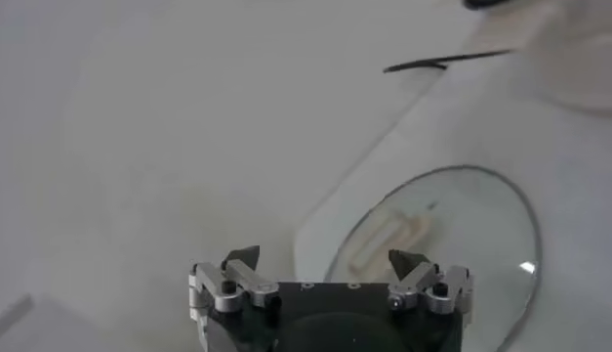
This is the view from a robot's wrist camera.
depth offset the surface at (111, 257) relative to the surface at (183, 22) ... 11.1 cm.
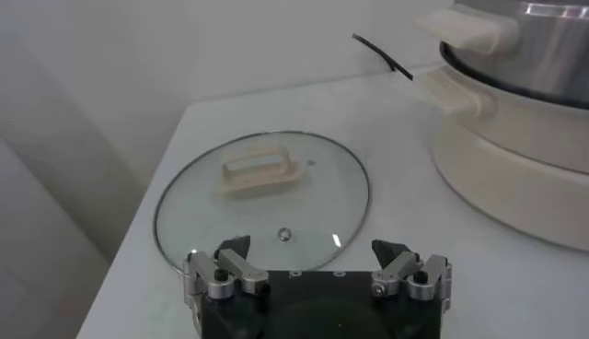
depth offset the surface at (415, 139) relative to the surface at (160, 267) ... 11.7 cm.
